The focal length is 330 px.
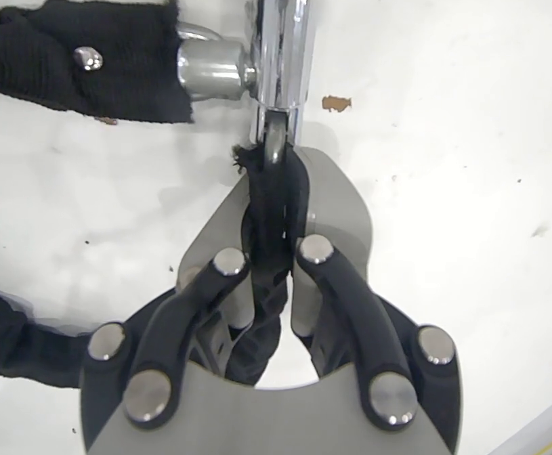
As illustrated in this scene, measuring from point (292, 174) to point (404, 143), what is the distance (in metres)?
0.050

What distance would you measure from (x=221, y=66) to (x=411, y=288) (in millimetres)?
152

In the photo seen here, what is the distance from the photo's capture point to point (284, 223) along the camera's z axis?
4.33 inches

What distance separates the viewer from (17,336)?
0.513 feet

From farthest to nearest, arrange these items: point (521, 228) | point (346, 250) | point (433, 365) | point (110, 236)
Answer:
point (521, 228), point (110, 236), point (346, 250), point (433, 365)

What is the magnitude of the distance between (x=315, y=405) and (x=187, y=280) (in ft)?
0.140

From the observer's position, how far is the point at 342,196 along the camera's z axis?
10.0 centimetres

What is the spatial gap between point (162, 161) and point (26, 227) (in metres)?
0.066

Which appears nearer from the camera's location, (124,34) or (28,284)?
(124,34)

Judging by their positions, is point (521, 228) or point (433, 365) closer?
point (433, 365)

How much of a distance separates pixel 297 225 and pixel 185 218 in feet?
0.187

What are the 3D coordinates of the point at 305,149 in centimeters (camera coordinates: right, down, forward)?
(0.8, -2.6, 10.6)

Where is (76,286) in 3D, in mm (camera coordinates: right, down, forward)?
(-94, 27, 157)

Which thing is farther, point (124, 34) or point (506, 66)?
point (506, 66)

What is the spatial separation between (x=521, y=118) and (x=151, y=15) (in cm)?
13.7

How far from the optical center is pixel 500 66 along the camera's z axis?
10.3cm

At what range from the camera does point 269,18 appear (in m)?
0.076

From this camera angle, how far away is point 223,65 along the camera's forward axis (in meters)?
0.085

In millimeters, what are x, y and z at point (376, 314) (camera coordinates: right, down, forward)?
(22, 19, 76)

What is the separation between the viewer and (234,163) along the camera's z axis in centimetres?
12.1

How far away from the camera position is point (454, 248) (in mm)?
164

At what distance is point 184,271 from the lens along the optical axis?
0.295 feet

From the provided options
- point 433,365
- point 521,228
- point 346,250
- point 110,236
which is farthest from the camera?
point 521,228
